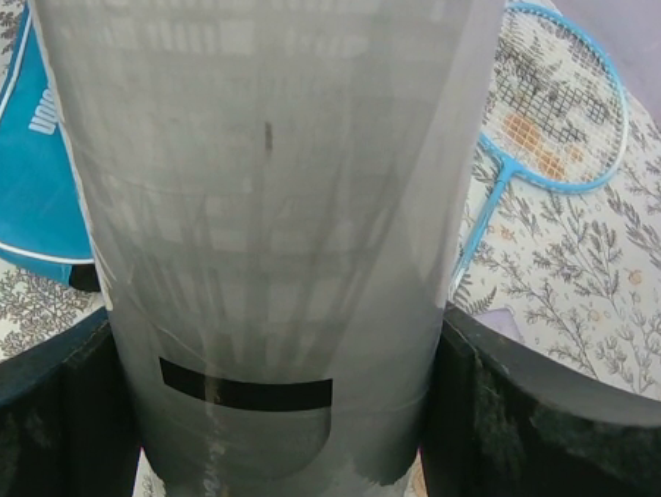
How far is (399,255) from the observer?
79mm

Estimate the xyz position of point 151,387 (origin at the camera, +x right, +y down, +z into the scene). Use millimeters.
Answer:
(-29, 23, 93)

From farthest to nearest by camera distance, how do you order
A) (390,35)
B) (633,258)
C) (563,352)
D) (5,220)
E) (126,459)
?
(633,258) → (563,352) → (5,220) → (126,459) → (390,35)

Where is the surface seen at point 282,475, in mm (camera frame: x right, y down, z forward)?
(-8, 38, 96)

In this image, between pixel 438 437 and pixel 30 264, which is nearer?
pixel 438 437

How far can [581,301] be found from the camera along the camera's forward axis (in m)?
0.487

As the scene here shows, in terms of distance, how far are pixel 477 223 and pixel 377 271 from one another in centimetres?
41.4

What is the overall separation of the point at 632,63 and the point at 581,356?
1.171 feet

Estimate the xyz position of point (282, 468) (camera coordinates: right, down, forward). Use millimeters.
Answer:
(-8, 36, 95)

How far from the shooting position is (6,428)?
0.214 feet

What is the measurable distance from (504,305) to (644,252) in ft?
0.571

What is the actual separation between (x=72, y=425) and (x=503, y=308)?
1.337ft

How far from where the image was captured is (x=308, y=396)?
8.7 centimetres

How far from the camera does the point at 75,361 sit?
89mm

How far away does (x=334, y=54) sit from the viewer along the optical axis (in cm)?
6.0

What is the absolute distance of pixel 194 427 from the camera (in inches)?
3.61

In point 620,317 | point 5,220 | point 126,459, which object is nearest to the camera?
point 126,459

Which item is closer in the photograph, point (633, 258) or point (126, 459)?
point (126, 459)

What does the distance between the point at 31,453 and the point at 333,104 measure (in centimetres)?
5.8

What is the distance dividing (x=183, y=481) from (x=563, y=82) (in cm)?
59.8

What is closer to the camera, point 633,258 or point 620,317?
point 620,317

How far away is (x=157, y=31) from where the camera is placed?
57 mm

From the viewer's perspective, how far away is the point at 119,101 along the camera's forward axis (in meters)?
0.063
